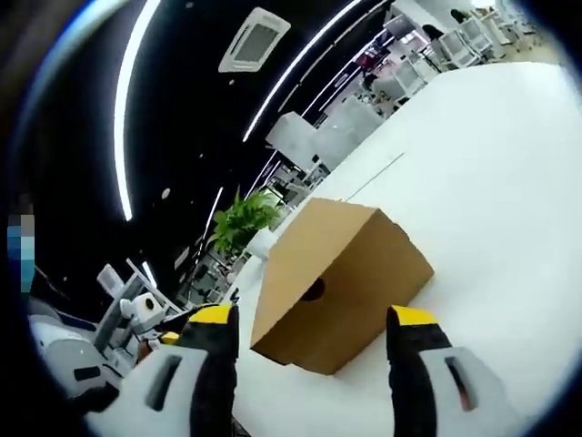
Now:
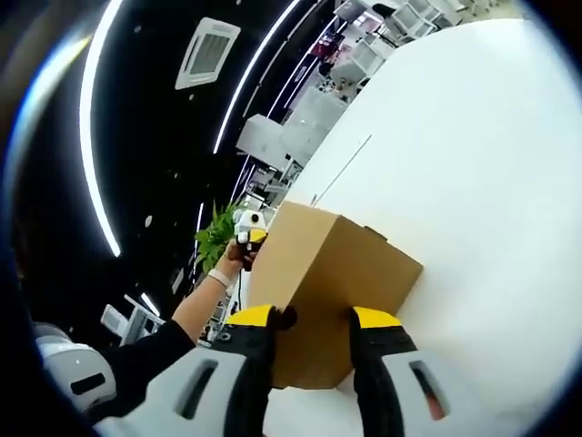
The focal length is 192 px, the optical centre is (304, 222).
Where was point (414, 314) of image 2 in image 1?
hidden
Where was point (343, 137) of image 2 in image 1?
[375, 150]
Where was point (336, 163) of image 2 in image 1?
[364, 173]
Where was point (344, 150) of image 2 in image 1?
[374, 162]
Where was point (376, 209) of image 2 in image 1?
hidden
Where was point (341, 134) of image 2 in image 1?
[374, 147]
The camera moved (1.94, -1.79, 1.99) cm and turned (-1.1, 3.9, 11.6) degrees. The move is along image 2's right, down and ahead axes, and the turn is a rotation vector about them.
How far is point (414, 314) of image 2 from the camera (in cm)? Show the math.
In image 1: hidden, so can't triangulate
Estimated depth ≈ 12.2 cm
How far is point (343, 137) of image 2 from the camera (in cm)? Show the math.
In image 1: (375, 150)
Lens distortion: too large to triangulate
Estimated depth ≈ 58.3 cm
